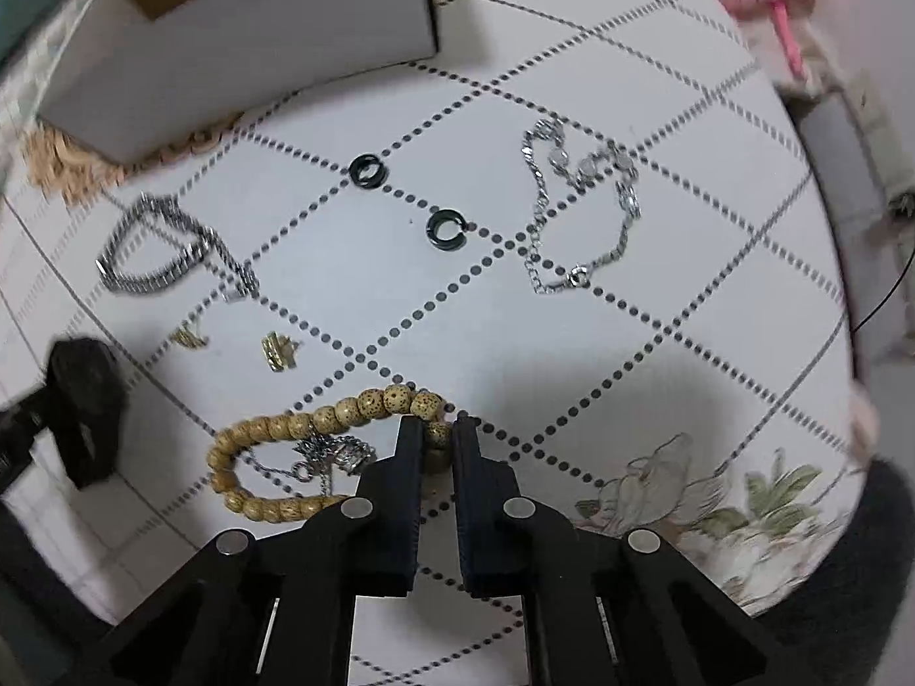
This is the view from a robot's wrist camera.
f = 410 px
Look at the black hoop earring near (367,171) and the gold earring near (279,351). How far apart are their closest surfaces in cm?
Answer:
6.3 centimetres
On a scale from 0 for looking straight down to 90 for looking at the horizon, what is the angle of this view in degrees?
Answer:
5°
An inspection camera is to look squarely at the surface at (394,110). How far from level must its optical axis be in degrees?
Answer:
90°
